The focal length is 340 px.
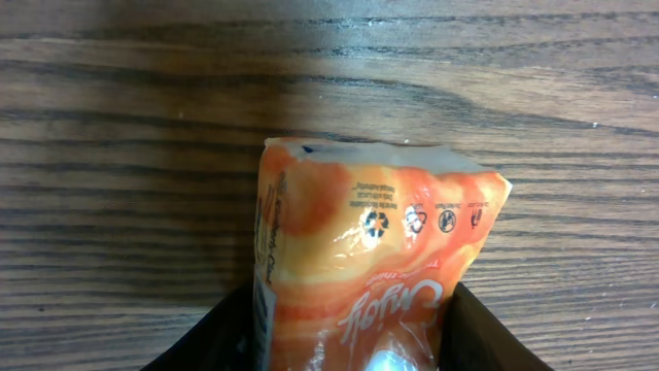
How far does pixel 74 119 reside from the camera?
74mm

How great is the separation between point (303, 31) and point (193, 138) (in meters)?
0.04

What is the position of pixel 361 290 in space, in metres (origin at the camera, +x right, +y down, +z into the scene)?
(0.006, 0.021, 0.068)

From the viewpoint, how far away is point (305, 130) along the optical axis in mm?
84

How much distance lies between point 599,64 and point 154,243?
0.424 ft

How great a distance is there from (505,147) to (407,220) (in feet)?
0.15

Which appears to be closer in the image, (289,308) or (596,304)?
(289,308)

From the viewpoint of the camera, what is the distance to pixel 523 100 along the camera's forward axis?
0.298 feet

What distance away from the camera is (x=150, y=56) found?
73 millimetres

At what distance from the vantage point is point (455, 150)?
3.64 inches

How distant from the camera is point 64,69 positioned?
2.78 inches

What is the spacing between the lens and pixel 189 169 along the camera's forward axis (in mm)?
82

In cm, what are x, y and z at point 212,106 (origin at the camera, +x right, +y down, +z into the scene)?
(-2.8, -1.9, 7.8)

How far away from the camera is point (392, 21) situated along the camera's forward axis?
7.9 cm

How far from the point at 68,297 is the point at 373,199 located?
8.6cm

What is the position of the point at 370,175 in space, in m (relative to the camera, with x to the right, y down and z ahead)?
(0.008, -0.002, 0.065)

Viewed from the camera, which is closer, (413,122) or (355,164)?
(355,164)

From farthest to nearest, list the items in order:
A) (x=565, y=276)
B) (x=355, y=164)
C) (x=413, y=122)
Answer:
(x=565, y=276) → (x=413, y=122) → (x=355, y=164)

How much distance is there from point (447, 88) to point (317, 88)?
0.03 m

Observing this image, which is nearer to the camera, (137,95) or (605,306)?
(137,95)

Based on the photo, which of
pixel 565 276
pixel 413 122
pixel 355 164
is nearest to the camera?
pixel 355 164

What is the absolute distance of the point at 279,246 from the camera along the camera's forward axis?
65 mm

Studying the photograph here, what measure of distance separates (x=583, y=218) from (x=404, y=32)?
8.5 centimetres
